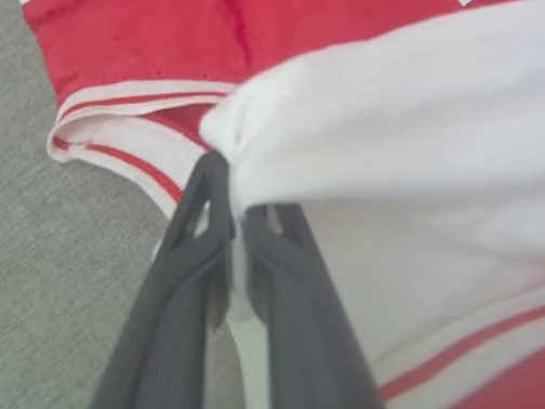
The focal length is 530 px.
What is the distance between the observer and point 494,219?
135 mm

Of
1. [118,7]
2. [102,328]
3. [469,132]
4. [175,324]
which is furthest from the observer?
[118,7]

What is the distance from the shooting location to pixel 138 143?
186mm

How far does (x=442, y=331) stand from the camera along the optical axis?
0.138 m

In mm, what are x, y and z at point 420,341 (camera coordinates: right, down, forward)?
(37, 33, 138)

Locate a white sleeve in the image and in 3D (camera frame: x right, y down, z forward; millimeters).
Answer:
[441,120], at (42, -21, 129)

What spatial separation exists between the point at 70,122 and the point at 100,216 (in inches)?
1.53

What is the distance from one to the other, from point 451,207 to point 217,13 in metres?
0.113

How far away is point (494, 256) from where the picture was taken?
0.137 metres

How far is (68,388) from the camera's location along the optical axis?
175mm

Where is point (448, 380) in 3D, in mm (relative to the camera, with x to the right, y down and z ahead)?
(43, 42, 137)

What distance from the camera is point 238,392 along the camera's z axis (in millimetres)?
164

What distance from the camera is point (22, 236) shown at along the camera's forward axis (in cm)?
19.4

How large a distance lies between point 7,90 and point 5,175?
39mm

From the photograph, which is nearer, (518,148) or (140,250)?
(518,148)

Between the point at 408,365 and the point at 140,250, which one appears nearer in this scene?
the point at 408,365

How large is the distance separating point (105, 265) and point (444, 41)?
0.128m

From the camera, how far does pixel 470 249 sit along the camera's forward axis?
0.137m
